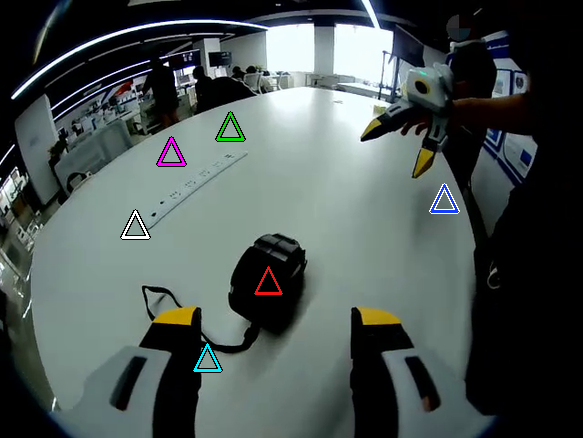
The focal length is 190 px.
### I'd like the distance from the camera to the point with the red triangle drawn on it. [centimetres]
14.3 cm

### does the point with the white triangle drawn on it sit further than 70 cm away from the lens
nope

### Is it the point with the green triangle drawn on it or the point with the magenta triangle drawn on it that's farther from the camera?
the point with the green triangle drawn on it

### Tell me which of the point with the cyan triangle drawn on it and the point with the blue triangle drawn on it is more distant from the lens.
the point with the blue triangle drawn on it

